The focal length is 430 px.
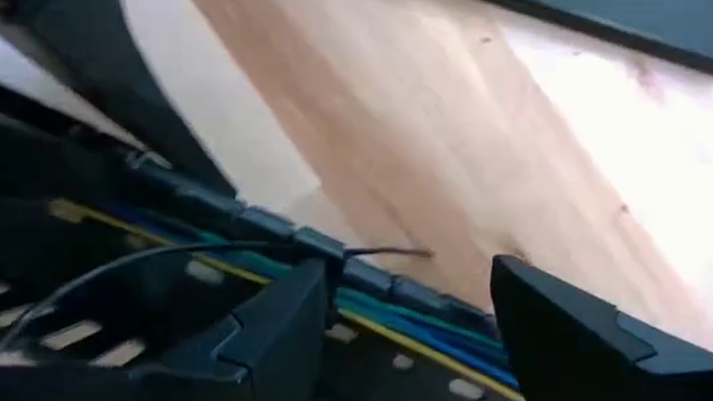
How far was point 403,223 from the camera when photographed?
154 mm

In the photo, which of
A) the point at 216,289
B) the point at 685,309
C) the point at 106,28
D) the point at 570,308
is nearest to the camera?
the point at 570,308

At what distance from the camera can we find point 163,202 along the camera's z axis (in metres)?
0.12

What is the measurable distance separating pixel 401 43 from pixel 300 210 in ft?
0.24

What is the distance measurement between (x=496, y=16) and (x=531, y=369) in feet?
0.45

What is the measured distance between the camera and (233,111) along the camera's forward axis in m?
0.15

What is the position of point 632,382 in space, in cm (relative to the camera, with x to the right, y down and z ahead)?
(3.7, 2.5, 5.5)

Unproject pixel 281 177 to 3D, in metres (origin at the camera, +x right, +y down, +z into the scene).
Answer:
(-0.026, -0.008, 0.153)

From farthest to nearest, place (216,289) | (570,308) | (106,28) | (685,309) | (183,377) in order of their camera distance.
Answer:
(685,309) → (216,289) → (106,28) → (570,308) → (183,377)

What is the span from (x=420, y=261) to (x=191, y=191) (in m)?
0.08

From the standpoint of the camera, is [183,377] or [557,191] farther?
[557,191]

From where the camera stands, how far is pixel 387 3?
16.4cm

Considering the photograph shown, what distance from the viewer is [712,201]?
16.5 centimetres

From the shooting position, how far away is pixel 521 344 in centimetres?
8.8

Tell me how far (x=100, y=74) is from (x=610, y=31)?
176mm

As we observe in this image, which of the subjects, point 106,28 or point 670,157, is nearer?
point 106,28

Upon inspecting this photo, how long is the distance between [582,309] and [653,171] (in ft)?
0.41

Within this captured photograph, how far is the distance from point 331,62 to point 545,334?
4.68 inches

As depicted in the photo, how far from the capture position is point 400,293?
0.384ft

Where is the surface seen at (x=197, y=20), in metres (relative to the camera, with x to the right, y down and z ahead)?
(-0.056, -0.063, 0.157)

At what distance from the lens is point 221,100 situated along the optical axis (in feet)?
0.51

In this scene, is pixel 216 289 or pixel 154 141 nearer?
pixel 154 141

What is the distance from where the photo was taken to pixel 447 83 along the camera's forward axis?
0.530ft
